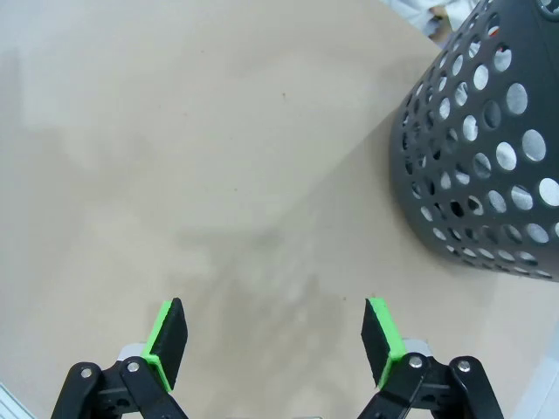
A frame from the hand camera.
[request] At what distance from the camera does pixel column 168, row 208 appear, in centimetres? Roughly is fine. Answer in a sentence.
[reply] Pixel column 168, row 208 lies at roughly 24 centimetres from the camera.
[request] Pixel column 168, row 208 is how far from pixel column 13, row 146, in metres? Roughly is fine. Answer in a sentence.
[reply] The distance of pixel column 13, row 146 from pixel column 168, row 208 is about 0.17 metres.
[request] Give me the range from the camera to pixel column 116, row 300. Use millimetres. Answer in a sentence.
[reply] Relative to the camera, pixel column 116, row 300 sits at a depth of 220 millimetres.
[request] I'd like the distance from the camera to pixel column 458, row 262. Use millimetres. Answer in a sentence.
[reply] Pixel column 458, row 262 appears at a camera distance of 274 millimetres.
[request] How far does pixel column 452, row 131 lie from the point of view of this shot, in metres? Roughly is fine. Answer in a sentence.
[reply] Looking through the camera, pixel column 452, row 131 is about 0.17 metres away.
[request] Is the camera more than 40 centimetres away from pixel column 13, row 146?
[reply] No.
